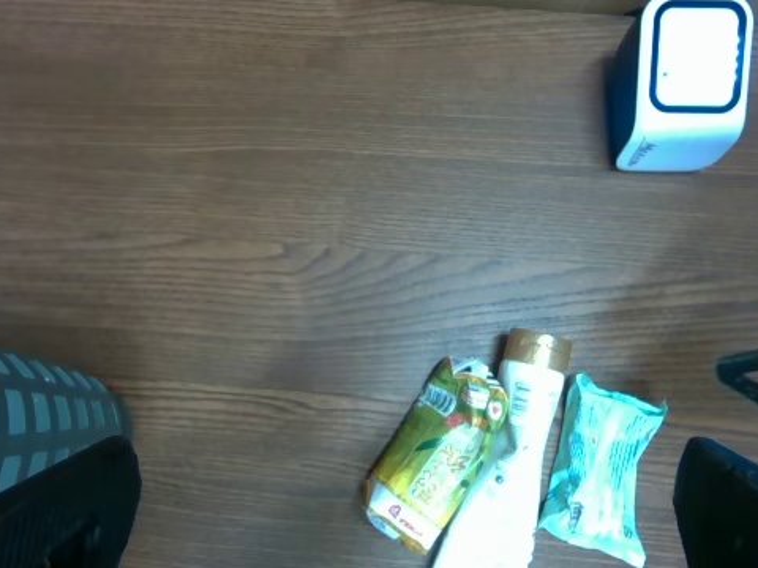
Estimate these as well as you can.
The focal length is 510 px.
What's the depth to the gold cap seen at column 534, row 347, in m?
The camera is 0.38 m from the gold cap seen at column 534, row 347.
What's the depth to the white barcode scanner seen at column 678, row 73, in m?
The camera is 0.40 m from the white barcode scanner seen at column 678, row 73.
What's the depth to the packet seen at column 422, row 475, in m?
The camera is 0.36 m from the packet seen at column 422, row 475.
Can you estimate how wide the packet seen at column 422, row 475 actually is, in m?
It measures about 0.07 m.
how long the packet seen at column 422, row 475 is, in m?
Roughly 0.14 m.
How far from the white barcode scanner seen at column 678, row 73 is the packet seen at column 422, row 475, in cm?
approx 36 cm
